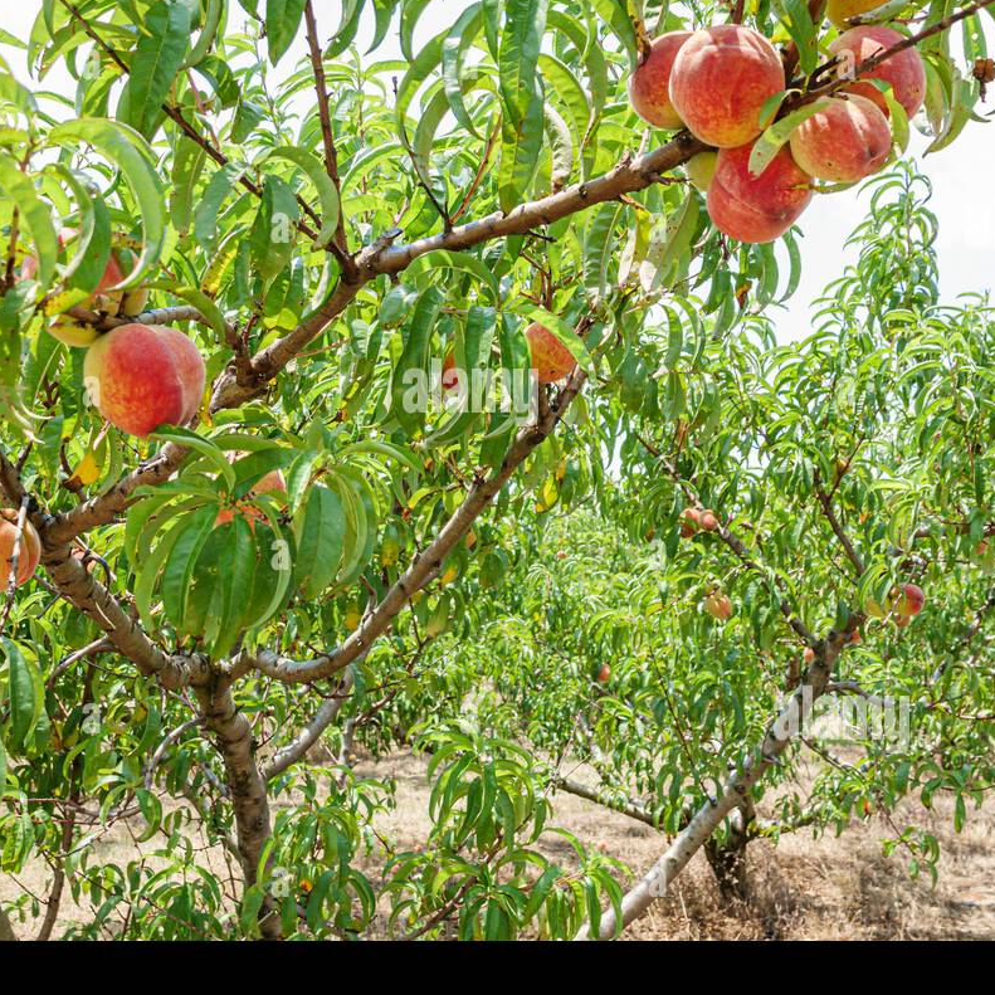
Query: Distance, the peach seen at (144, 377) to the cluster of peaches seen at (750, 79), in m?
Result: 0.444 m
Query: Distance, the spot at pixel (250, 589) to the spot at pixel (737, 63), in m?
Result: 0.437 m
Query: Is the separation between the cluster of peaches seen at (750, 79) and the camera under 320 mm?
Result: no
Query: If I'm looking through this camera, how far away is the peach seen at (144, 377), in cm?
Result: 82.8 cm
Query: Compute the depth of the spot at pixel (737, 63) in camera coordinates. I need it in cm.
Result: 70.4 cm
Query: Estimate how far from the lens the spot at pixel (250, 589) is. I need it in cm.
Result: 75.7 cm
